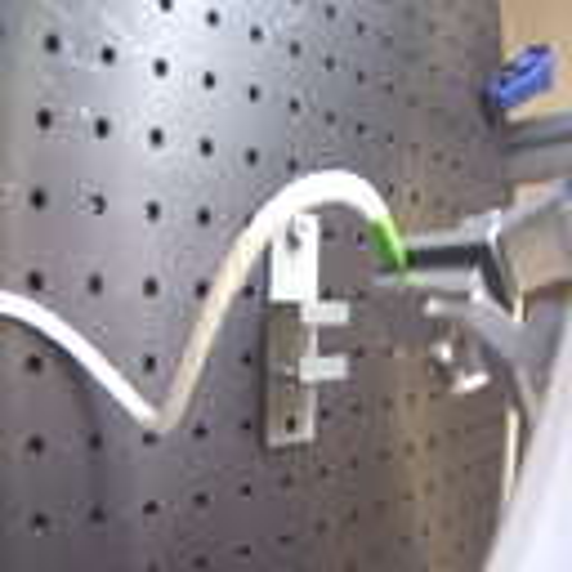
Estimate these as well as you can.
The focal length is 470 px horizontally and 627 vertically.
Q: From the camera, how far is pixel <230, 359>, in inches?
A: 8.6in.
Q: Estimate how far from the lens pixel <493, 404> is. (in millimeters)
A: 364mm.
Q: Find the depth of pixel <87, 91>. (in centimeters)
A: 17.6cm.
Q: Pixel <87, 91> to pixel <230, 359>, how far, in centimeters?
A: 11.1cm.
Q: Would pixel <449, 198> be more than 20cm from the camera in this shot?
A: Yep.
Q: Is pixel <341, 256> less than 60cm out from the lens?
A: Yep.
